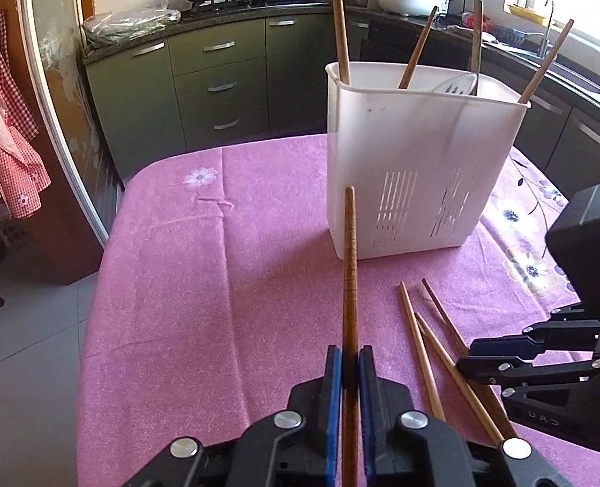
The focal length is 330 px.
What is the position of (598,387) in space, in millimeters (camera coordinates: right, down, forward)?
(137, 64, 94)

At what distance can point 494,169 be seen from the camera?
22.4 centimetres

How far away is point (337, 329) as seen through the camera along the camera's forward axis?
0.796ft

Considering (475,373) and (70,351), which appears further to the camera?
(70,351)

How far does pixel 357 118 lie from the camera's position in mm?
186

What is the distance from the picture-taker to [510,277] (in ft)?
0.876

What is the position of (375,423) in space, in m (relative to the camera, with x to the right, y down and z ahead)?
(0.019, 0.047, 0.075)

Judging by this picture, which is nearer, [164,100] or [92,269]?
[92,269]

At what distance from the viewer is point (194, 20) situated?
1232 mm

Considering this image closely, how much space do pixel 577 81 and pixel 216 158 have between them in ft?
4.180

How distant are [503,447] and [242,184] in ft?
1.184

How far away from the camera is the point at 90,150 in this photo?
1.197m

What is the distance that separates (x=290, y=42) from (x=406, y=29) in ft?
2.094

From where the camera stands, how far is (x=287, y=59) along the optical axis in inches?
60.37

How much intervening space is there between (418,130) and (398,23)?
1255 millimetres

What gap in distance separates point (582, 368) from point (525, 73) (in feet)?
3.110

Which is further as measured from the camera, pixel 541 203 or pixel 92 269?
pixel 92 269

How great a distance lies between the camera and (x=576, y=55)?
837 mm

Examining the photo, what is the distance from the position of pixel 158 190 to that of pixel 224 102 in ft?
4.536

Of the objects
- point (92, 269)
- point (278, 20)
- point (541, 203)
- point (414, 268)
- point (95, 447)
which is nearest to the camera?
point (95, 447)

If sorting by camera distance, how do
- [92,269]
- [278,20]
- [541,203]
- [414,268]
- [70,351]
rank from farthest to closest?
[278,20] > [92,269] > [70,351] > [541,203] > [414,268]

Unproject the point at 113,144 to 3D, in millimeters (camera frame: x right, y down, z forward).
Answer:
(-966, -521, 1443)

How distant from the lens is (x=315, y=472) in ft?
0.206
